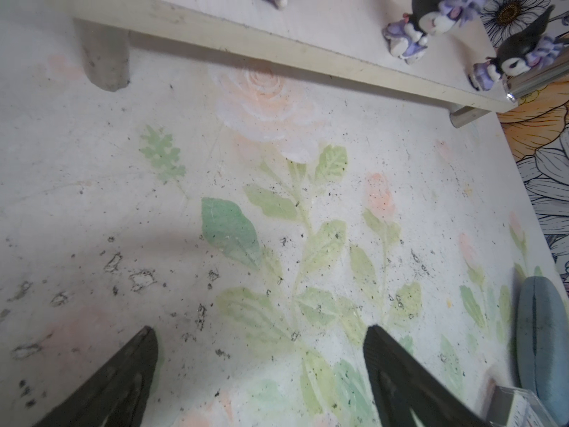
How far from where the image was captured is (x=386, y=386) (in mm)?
89

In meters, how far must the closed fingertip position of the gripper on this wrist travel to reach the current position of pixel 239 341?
0.053

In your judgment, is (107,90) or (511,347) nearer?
(107,90)

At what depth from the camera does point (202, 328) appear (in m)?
0.131

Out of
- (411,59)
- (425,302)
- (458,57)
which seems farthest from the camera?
(458,57)

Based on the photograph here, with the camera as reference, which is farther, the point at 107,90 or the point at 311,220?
the point at 311,220

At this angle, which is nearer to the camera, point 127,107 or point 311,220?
point 127,107

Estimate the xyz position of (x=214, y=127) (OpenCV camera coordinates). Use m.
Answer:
(-0.050, -0.056, 0.163)

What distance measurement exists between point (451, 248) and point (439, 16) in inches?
8.91

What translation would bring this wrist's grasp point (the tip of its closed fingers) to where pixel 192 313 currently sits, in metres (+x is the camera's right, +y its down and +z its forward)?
(-0.041, 0.004, 0.034)

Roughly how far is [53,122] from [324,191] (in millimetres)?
181

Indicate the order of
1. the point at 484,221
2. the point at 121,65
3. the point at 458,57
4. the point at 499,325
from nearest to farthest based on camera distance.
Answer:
1. the point at 121,65
2. the point at 458,57
3. the point at 499,325
4. the point at 484,221

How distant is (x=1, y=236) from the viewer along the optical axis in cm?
9.3

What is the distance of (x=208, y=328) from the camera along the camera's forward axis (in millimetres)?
132

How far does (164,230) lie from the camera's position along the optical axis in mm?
131

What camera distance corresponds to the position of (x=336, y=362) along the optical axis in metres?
0.174

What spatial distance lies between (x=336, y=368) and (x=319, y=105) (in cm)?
20.6

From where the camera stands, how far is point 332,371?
17.1 cm

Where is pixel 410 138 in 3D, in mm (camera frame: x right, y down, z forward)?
(155, -88, 310)

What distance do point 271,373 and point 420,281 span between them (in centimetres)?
17.5

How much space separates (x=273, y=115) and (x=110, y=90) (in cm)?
11.4

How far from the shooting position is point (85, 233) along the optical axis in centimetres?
11.0

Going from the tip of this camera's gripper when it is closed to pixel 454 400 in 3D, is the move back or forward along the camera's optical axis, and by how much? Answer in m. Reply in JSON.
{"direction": "back", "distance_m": 0.028}

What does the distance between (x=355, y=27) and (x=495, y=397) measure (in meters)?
0.348

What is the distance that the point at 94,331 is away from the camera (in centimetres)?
10.5

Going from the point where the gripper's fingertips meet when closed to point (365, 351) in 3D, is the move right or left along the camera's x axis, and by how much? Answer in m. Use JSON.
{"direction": "right", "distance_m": 0.042}

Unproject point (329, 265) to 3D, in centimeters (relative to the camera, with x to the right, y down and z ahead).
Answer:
(3.4, 3.8, 19.1)
